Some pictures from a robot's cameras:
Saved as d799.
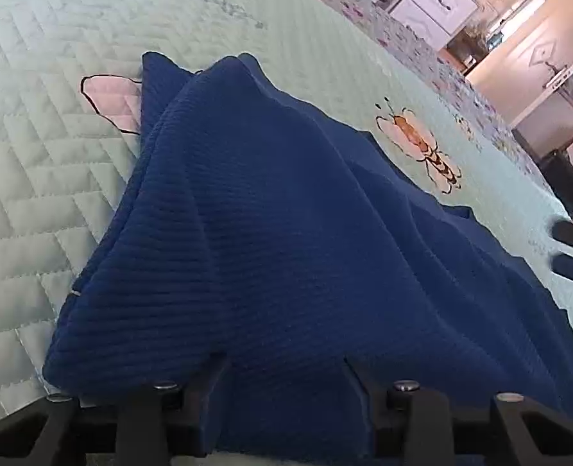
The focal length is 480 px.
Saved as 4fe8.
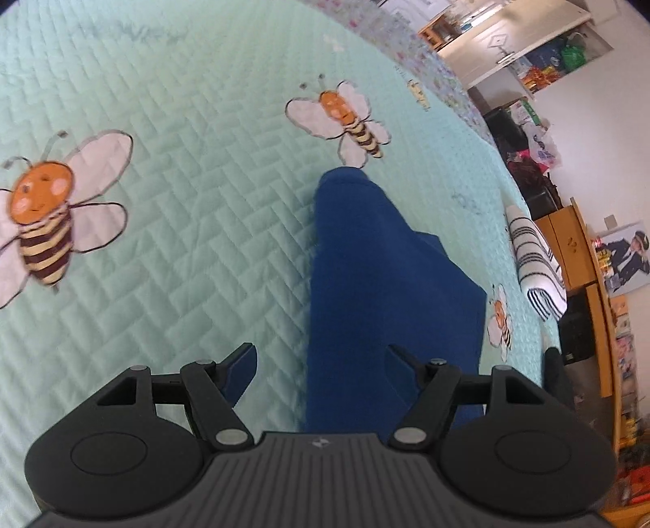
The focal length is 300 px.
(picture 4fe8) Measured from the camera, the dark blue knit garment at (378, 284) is 204 mm away.
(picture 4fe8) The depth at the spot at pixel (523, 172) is 1375 mm.
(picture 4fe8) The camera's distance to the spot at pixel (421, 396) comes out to 78 mm.
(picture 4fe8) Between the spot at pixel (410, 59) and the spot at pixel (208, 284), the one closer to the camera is the spot at pixel (208, 284).
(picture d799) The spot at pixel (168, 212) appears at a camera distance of 161 mm.
